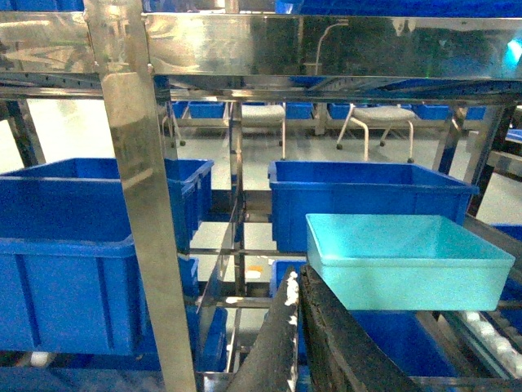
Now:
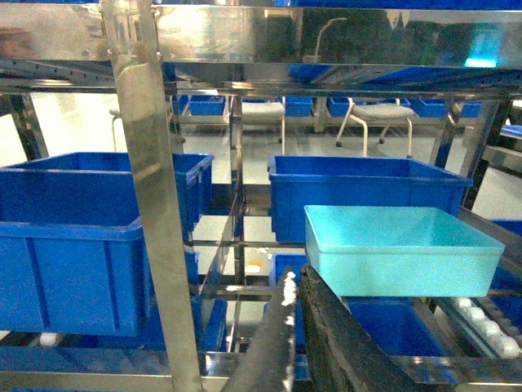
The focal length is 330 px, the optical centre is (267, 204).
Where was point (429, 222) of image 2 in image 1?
[434, 232]
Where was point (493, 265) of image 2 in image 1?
[502, 277]
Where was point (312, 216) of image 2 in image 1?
[314, 226]
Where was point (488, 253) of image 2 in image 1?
[496, 265]
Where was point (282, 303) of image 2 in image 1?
on the gripper
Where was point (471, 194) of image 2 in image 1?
[475, 200]
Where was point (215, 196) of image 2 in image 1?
[214, 202]
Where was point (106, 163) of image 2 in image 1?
[104, 170]
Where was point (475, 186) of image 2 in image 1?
[481, 192]
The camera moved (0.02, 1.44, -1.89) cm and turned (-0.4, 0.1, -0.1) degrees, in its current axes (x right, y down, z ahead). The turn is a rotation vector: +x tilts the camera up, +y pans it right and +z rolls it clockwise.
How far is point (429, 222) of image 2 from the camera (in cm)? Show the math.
Same point in image 1: (434, 232)
Lens distortion: small
With the camera's turn undone = (434, 232) rotated by (0.4, -0.1, 0.1) degrees = (433, 230)
Disparity in y = 230 - 222 = 8 px, too small to triangulate
Depth ≈ 76.9 cm
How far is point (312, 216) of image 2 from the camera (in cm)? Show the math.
Same point in image 1: (314, 226)
Lens distortion: small
With the camera's turn undone = (314, 226) rotated by (0.4, -0.1, 0.1) degrees = (313, 224)
Disparity in y = 224 - 216 = 8 px, too small to triangulate
Depth ≈ 76.7 cm
